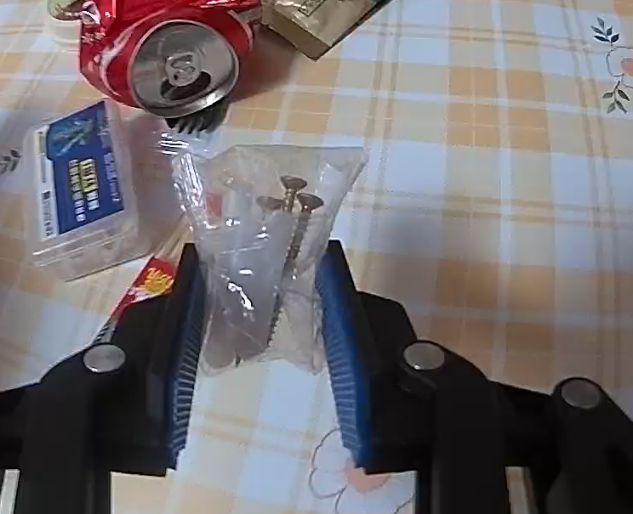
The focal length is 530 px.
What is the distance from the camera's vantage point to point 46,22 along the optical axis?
303 mm

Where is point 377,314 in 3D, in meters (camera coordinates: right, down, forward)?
(0.012, 0.011, 0.099)

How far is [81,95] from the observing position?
0.877 feet

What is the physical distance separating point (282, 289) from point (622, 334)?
14.9 centimetres

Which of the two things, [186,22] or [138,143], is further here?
[138,143]

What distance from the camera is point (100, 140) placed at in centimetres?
21.6

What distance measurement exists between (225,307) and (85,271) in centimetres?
13.0

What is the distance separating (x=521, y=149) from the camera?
0.730 feet

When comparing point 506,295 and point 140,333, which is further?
point 506,295

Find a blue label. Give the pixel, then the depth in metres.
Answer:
[87,195], 0.205 metres

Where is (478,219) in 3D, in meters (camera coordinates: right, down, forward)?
(0.067, -0.013, 0.211)

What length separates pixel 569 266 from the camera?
0.198m

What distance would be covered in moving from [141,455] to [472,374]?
5.3 cm

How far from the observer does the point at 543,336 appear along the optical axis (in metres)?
0.189

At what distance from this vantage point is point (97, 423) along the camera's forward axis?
0.230ft

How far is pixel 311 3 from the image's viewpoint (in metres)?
0.265

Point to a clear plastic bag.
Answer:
(270, 251)

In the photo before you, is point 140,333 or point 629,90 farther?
point 629,90

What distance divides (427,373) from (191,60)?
188 mm
